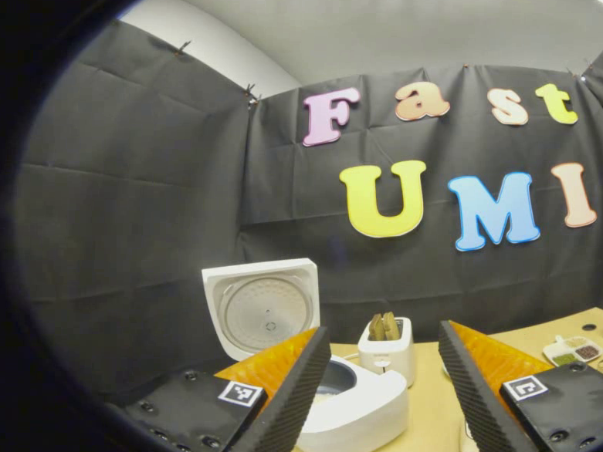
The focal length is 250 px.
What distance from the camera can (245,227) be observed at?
47.87 inches

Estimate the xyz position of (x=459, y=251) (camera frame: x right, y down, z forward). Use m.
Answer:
(0.562, 0.113, 0.750)

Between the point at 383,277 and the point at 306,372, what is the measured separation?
853 millimetres

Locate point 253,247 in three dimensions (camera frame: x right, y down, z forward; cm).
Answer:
(-23.6, 11.8, 117.9)

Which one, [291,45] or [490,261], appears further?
[291,45]

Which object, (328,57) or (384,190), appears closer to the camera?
(384,190)

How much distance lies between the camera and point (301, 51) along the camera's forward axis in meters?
2.15

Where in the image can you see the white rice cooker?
(354, 416)

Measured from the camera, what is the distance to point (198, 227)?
3.328 feet

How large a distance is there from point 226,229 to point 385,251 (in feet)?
2.42

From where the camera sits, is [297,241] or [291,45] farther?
[291,45]

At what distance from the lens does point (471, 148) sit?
75.2 centimetres

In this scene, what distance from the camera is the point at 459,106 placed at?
0.78 meters

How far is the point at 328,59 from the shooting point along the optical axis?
2.24m

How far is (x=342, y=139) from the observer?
1043 mm

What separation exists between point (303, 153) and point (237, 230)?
527 mm

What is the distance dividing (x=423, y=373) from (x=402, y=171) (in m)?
0.83

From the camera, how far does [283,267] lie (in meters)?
0.52
